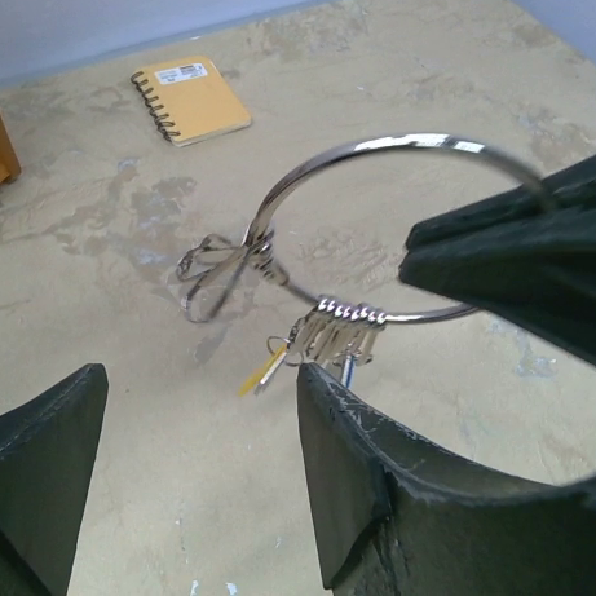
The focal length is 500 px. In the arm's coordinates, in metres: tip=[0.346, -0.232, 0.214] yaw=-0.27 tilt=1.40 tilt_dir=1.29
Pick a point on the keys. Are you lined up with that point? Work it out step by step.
Keys: at (332, 344)
Spot straight below the gripper: (196, 497)
Offset right in the image ≈ 0.051 m
Offset up in the image ≈ 0.029 m
Image right, in the arm's axes = (cos(yaw), sin(yaw)) = (cos(-0.27), sin(-0.27)) = (0.964, -0.267)
Image up, in the arm's axes = (-sin(yaw), cos(yaw)) = (0.267, 0.964)
Move = offset right · image right + offset up · image up = 0.051 · (0.964, -0.267) + 0.029 · (0.267, 0.964) = (0.057, 0.014) m
New position = tip + move = (0.346, -0.232) + (0.057, 0.014) = (0.403, -0.218) m
Length of the move = √(0.057² + 0.014²) = 0.059 m
Lined up (within 0.02 m)? 0.059 ≥ 0.02, so no
